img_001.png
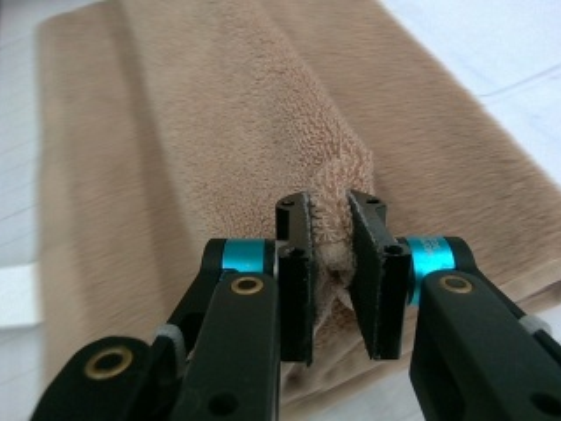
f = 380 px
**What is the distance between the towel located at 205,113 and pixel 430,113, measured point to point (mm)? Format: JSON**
{"value_mm": 112}

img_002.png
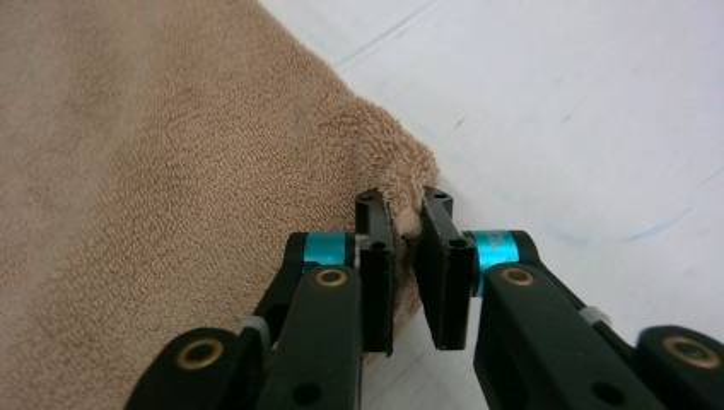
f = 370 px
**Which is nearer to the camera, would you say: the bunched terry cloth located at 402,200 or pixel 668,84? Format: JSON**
{"value": "bunched terry cloth located at 402,200"}

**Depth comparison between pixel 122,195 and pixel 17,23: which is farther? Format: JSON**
{"value": "pixel 17,23"}

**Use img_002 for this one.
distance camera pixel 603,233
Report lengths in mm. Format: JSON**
{"value_mm": 122}

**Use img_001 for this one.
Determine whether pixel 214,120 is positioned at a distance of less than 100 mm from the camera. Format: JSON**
{"value": false}

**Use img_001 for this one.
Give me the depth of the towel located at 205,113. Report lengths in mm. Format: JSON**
{"value_mm": 195}

